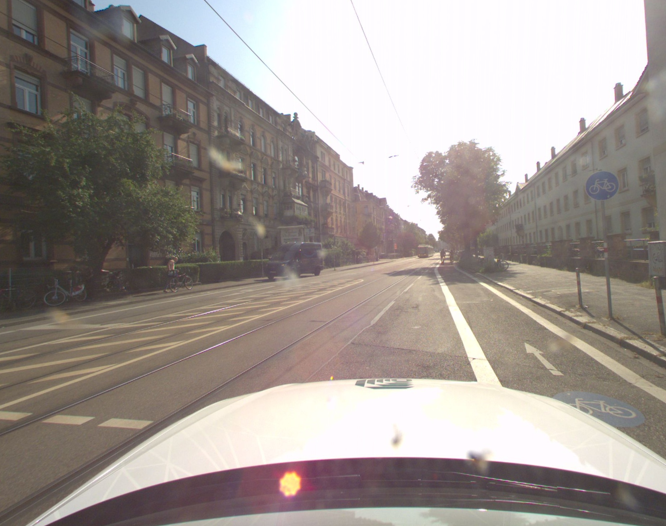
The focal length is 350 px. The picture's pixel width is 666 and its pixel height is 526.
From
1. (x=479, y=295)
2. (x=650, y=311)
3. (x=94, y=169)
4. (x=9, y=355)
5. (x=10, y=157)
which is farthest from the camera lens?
(x=10, y=157)

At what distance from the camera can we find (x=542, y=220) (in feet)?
138

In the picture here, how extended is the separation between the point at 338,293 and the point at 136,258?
17.3 m

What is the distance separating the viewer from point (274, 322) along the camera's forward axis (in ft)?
27.1

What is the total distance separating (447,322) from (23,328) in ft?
35.9

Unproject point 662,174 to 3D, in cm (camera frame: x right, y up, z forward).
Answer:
(947, 250, 864)

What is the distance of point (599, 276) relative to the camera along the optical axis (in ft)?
40.0

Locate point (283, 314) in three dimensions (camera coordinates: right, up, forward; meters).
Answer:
(-1.22, -1.32, 9.47)

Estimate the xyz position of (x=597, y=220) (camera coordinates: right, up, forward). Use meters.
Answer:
(21.94, 3.45, 25.90)

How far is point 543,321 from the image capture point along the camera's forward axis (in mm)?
6758

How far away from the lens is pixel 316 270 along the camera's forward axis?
1119 inches

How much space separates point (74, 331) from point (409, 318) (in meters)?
7.62

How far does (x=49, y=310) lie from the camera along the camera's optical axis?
13.4 metres

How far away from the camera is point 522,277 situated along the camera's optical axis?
14880mm

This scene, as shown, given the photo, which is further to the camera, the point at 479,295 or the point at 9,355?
the point at 479,295

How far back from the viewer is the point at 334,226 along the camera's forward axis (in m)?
58.7

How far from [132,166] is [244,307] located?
11.8 metres

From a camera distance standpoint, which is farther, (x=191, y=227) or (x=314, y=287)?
(x=191, y=227)

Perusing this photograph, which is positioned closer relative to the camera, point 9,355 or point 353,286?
point 9,355

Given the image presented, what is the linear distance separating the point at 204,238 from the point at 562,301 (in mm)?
27809

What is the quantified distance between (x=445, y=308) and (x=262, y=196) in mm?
33682

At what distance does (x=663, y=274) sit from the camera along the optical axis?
27.7ft

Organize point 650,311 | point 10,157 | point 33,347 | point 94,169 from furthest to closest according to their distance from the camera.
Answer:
point 10,157
point 94,169
point 33,347
point 650,311
